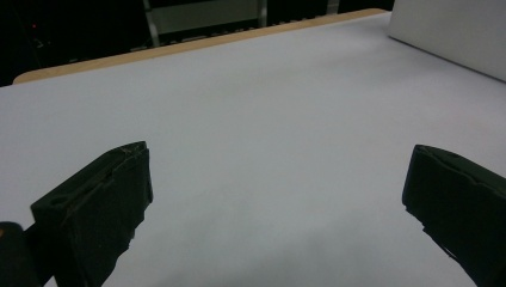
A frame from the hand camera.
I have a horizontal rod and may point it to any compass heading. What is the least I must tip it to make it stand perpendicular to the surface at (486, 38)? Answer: around 3 degrees
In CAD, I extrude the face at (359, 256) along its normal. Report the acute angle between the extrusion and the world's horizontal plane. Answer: around 90 degrees
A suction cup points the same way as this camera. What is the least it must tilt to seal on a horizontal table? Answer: around 49 degrees
